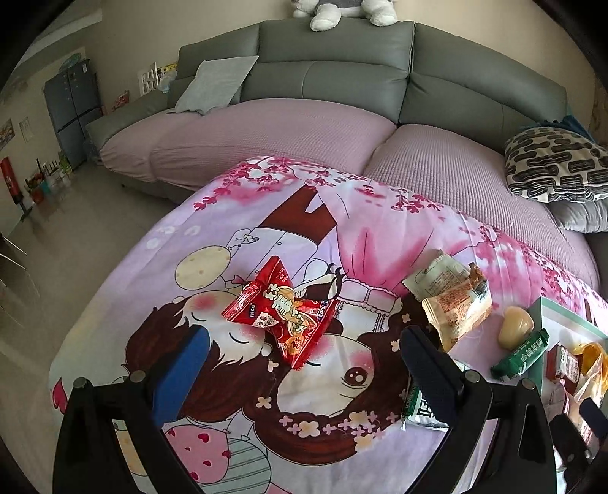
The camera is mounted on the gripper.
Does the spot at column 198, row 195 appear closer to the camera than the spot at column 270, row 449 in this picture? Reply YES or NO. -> NO
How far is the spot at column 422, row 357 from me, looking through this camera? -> The depth is 8.5 centimeters.
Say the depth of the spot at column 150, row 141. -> 72.0 centimeters from the camera.
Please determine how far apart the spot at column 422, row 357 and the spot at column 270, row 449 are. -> My estimate is 14.7 centimeters.
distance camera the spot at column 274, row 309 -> I'd say 18.2 centimeters.
